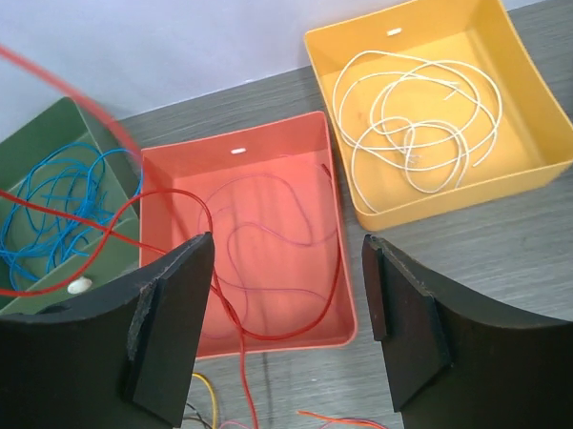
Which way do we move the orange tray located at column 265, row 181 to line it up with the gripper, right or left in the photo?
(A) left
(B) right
B
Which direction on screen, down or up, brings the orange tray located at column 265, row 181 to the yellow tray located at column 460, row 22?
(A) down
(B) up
B
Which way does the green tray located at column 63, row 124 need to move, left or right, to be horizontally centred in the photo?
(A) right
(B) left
A
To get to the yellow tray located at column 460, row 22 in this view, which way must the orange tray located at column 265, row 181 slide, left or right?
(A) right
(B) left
A
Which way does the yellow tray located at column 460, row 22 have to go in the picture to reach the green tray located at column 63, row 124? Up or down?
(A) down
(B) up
A
